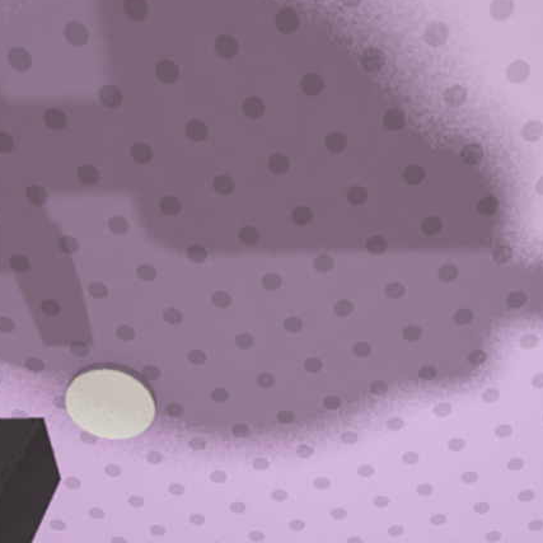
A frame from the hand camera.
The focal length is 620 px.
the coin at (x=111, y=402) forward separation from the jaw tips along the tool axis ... 25 mm
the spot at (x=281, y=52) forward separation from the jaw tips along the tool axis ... 28 mm
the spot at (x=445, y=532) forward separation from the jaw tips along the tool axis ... 27 mm
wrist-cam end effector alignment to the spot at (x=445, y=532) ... Right: 26 mm and down: 58 mm
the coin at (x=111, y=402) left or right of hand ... Left
